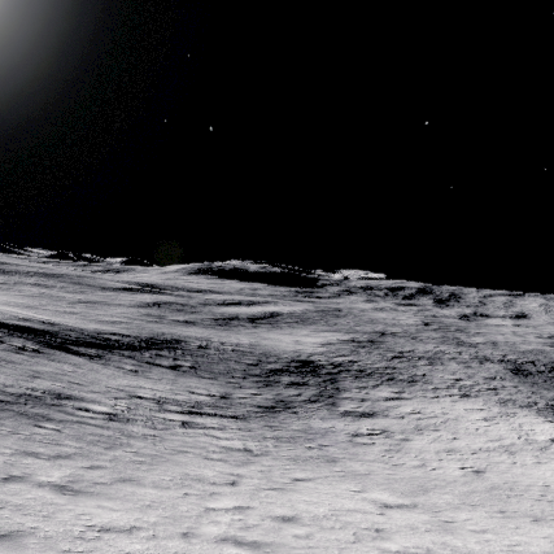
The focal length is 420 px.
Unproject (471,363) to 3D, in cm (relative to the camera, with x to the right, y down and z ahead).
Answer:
(2174, 1023, 4817)

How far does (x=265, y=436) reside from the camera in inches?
729

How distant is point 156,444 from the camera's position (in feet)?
45.5

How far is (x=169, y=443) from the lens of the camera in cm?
1448

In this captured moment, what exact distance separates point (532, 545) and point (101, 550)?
33.6 ft

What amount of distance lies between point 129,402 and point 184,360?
13.5 m

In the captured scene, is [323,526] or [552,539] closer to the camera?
[323,526]

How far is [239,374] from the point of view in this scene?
31585 millimetres

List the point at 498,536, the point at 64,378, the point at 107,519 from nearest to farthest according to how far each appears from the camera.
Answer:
the point at 107,519, the point at 498,536, the point at 64,378

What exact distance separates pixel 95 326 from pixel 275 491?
32.2m

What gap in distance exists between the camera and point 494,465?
18257 millimetres

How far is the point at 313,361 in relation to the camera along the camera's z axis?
133 ft

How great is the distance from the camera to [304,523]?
9034 mm

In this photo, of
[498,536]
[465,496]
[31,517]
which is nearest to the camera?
[31,517]

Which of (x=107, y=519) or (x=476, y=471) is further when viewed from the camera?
(x=476, y=471)

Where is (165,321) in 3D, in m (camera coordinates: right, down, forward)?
(-14.31, 5.91, 51.54)

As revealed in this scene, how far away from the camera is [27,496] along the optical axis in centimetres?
728

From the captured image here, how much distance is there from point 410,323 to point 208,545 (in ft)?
249

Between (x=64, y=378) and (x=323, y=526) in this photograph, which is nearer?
(x=323, y=526)

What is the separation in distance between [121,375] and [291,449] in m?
12.5

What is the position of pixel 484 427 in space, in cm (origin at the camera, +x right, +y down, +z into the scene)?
(1238, 923, 2521)

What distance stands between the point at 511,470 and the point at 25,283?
258 ft

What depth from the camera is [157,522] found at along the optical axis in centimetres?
749
